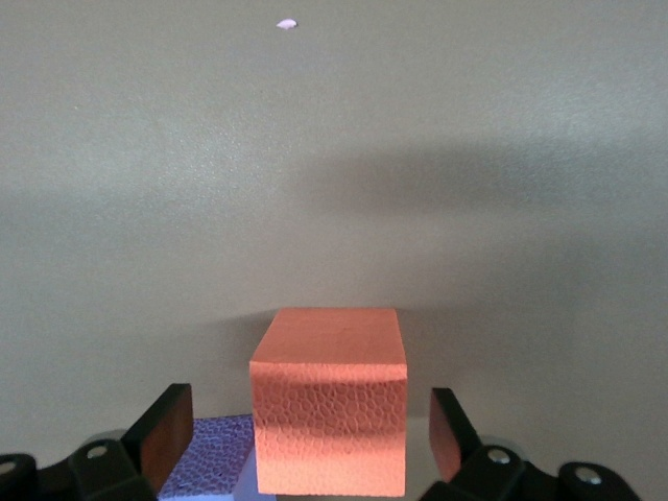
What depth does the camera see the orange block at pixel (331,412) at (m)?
Approx. 0.16 m.
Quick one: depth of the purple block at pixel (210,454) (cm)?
Approx. 20 cm.
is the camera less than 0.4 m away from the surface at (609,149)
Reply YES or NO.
YES.
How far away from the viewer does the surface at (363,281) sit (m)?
Approx. 0.21 m.
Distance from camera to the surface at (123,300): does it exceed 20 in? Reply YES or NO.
NO.
